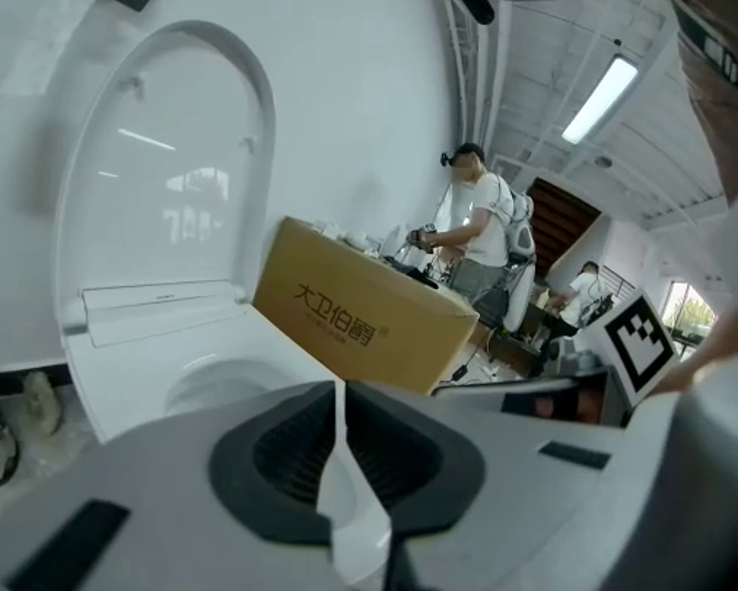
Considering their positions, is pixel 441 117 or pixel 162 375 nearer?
pixel 162 375

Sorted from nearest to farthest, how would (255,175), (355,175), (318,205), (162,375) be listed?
(162,375)
(255,175)
(318,205)
(355,175)

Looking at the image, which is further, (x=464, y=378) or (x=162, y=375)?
(x=464, y=378)

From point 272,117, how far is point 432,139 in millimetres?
2109

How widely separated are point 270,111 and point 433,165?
8.160ft

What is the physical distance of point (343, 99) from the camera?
29.36 inches

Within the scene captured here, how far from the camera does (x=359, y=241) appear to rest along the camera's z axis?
3.343ft

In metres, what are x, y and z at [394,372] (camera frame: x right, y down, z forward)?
(0.086, 0.253, 0.713)

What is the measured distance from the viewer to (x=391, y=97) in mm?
1007

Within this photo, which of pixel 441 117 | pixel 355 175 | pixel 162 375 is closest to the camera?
pixel 162 375

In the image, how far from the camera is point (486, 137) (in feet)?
7.478

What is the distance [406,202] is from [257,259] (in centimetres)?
191.8

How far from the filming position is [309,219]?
986mm

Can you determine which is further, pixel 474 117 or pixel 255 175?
pixel 474 117

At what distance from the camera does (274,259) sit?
84.3 cm

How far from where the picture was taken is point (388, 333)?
0.701 metres

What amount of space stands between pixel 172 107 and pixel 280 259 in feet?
2.156

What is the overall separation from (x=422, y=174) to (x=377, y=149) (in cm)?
113.2

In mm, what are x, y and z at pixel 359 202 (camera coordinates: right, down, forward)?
(-51, -583, 1306)

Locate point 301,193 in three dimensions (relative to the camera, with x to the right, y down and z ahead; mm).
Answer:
(-281, -433, 845)

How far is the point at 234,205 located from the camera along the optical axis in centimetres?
39.3

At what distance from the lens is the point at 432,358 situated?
2.199ft

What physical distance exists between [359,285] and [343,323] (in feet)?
0.470
